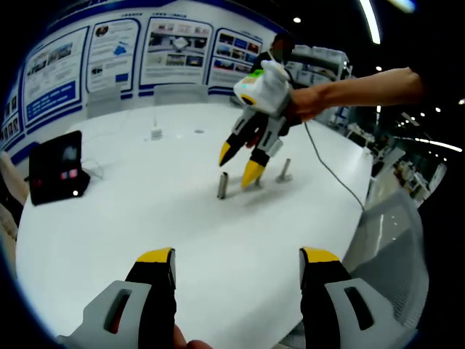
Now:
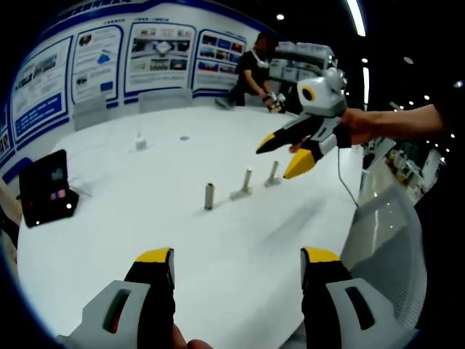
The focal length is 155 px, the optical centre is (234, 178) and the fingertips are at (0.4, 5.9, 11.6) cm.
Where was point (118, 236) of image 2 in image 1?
[126, 220]
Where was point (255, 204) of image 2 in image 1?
[266, 198]
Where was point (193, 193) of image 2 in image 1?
[205, 183]
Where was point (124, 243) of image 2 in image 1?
[133, 228]
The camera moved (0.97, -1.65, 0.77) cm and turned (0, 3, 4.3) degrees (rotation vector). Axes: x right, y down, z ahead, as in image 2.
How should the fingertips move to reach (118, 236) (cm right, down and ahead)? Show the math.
Match in image 1: (126, 220)
Lens distortion: too large to triangulate
Depth by eye ≈ 19.7 cm
Right of the camera ≈ -20.3 cm
Down from the camera ≈ 10.1 cm
Offset = (right, down, depth) - fingertips = (-20.3, 10.1, 19.7) - (0.4, 5.9, 11.6) = (-20.7, 4.2, 8.1) cm
Between the fingers? no
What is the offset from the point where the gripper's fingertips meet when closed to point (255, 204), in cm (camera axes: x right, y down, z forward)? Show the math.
Match in image 1: (266, 198)
Lens distortion: small
With the camera's turn undone = (266, 198) rotated by (0, -3, -4.3) degrees = (259, 196)
Disparity in y = 196 - 204 = -8 px, too small to triangulate
Depth by eye ≈ 32.4 cm
Right of the camera ≈ 4.4 cm
Down from the camera ≈ 5.6 cm
Offset = (right, down, depth) - fingertips = (4.4, 5.6, 32.4) - (0.4, 5.9, 11.6) = (4.0, -0.3, 20.8) cm
Between the fingers? no
